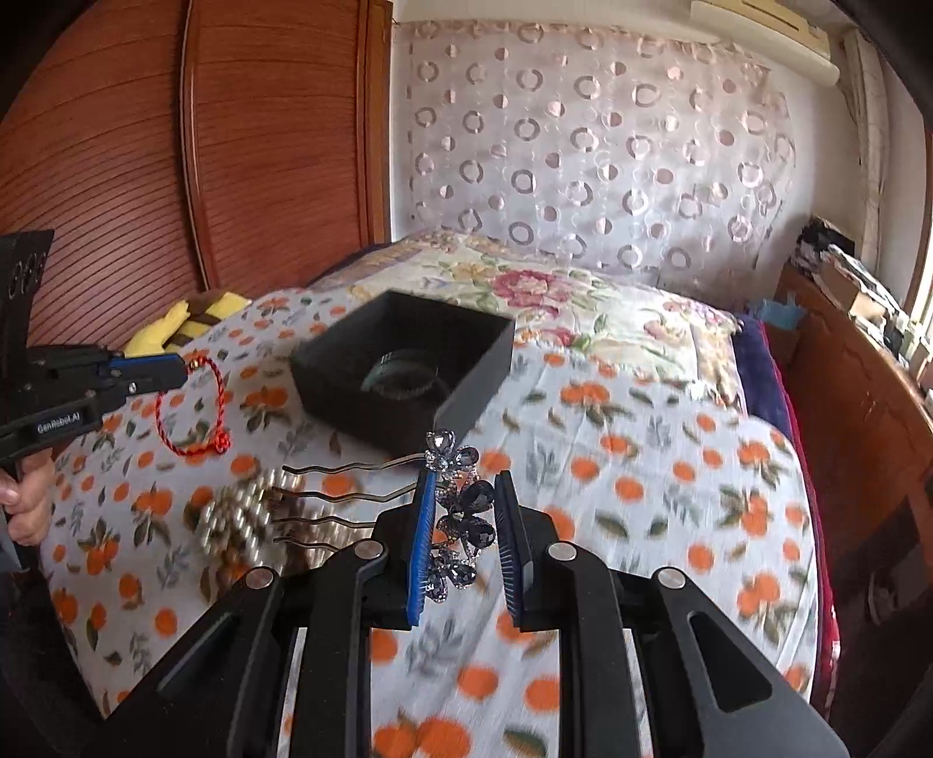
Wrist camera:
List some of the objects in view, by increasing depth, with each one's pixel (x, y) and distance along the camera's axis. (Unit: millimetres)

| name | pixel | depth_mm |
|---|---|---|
| black open box | [471, 348] | 305 |
| floral blanket | [646, 332] | 940 |

